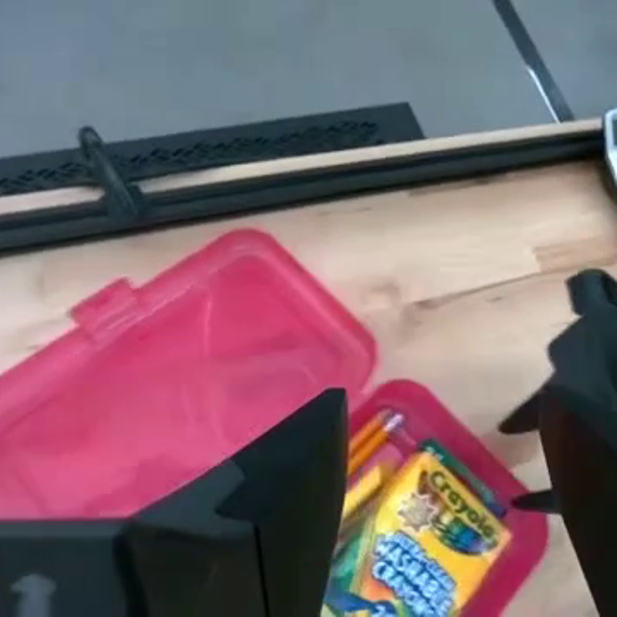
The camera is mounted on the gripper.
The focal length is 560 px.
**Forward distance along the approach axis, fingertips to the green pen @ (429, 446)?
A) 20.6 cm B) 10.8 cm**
A

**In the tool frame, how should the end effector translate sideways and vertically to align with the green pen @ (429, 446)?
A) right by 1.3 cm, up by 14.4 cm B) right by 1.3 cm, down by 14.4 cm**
B

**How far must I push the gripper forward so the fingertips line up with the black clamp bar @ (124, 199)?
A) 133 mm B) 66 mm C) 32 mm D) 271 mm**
D

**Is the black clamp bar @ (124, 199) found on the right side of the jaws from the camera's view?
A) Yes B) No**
B

